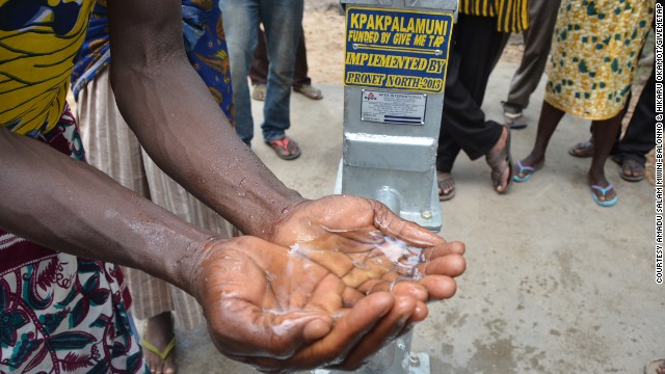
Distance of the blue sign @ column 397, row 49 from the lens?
57.6 inches
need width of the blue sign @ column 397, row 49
7.9 inches
